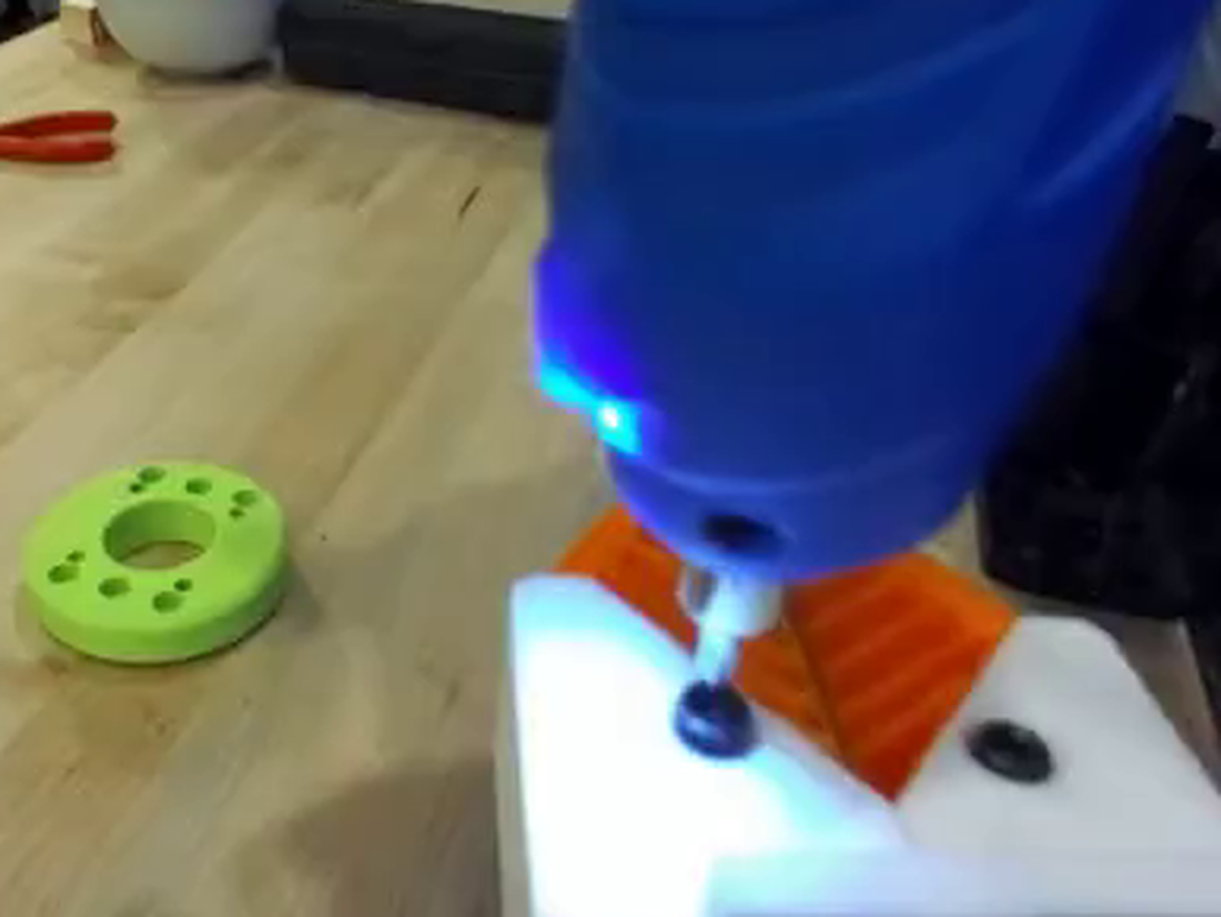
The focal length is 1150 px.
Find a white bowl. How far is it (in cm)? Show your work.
Position in the image: (200, 33)
Edge pixels: (97, 0), (277, 9)
Apparent size = √((277 - 97)² + (9 - 0)²) = 180 px
Real size ≈ 12.3 cm
Distance = focal length · real size / apparent size = 1150 · 12.3 / 180 = 78.6 cm
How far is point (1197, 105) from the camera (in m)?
0.386
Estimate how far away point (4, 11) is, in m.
2.483
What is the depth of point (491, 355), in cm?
54.4
